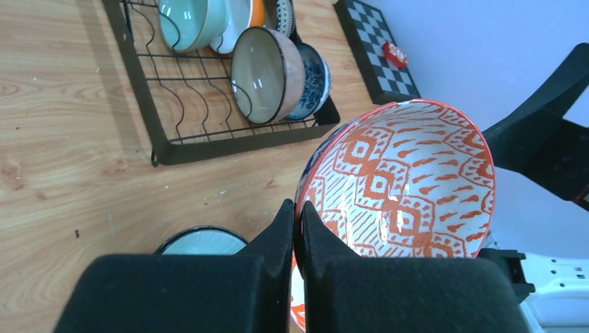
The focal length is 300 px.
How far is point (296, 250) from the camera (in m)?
0.087
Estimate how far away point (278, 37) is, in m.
0.368
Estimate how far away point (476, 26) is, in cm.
68.8
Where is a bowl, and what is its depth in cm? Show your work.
Position in the image: (267, 62)
Edges: (267, 29), (267, 122)
Apparent size = 122 − 29 = 93 px
Real size ≈ 12.1 cm
Depth = focal length × real size ÷ apparent size = 300 × 12.1 ÷ 93 = 39.0 cm
